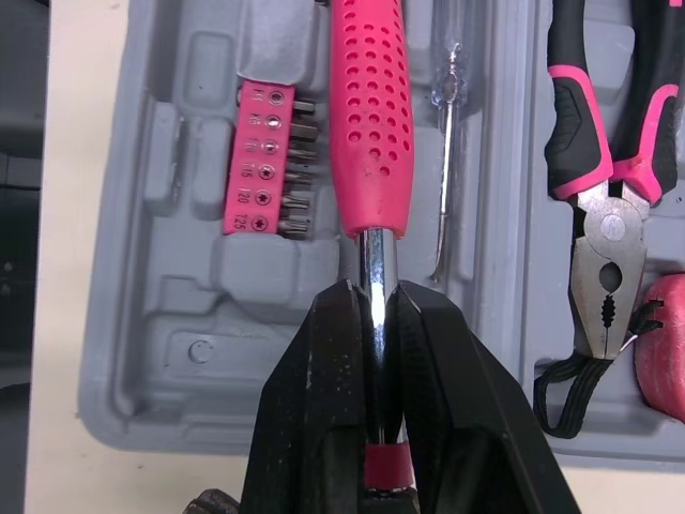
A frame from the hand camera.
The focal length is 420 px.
[request] what's the real distance the pliers near (x=605, y=139) to the hammer near (x=371, y=117)
[mm] Tell me briefly.
[reply] Just about 83 millimetres.
[request] what's the real distance the spot at pixel (x=224, y=147) to the spot at pixel (x=315, y=88)
[mm] Tell me briefly.
[reply] Just about 34 millimetres.
[request] what's the real distance the spot at pixel (x=119, y=252) to the spot at pixel (x=148, y=166)
[mm] Tell me briefly.
[reply] Just about 25 millimetres.
[request] what's the real distance the spot at pixel (x=376, y=351) to the spot at pixel (x=93, y=27)
[mm] Tell me briefly.
[reply] Just about 141 millimetres.
[request] Give the range difference of the pliers near (x=605, y=139) relative to the hammer near (x=371, y=117). [mm] Tell me briefly.
[reply] Around 29 millimetres deeper.
